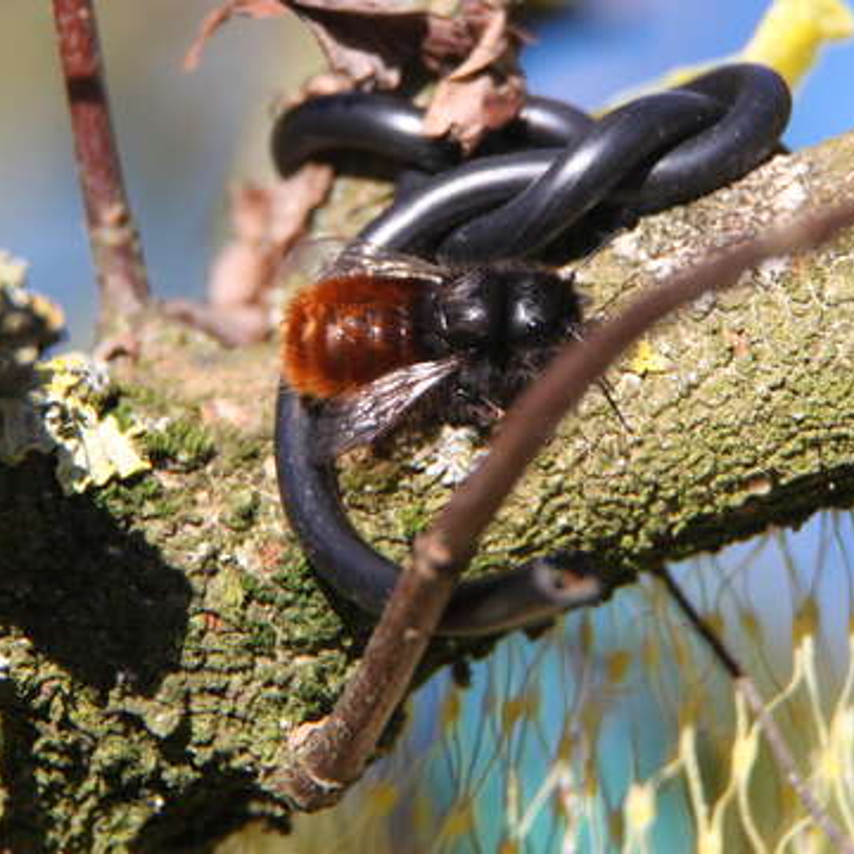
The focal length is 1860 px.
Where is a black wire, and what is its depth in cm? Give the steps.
Location: (506, 226)
Opposite edges: (326, 577), (734, 65)
Apparent span = √((734 − 326)² + (577 − 65)²) = 655 px
Real span ≈ 2.8 cm
Distance = focal length × real span ÷ apparent span = 1860 × 2.8 ÷ 655 = 8.0 cm
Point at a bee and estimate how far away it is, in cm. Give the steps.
Location: (421, 340)
Opposite edges: (283, 368), (580, 309)
Apparent span = √((580 − 283)² + (368 − 309)²) = 303 px
Real span ≈ 1.4 cm
Distance = focal length × real span ÷ apparent span = 1860 × 1.4 ÷ 303 = 8.6 cm
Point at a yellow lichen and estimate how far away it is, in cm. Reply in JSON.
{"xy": [69, 425], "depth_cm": 7.6}
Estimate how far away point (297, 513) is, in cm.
7.6
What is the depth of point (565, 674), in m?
0.09
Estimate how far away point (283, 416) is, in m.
0.08
